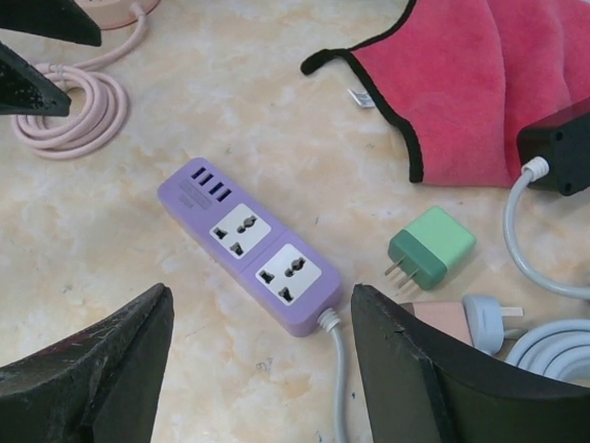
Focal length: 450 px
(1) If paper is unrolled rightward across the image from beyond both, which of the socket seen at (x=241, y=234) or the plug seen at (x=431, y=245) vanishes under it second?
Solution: The plug
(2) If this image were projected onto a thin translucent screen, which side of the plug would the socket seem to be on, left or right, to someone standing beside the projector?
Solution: Left
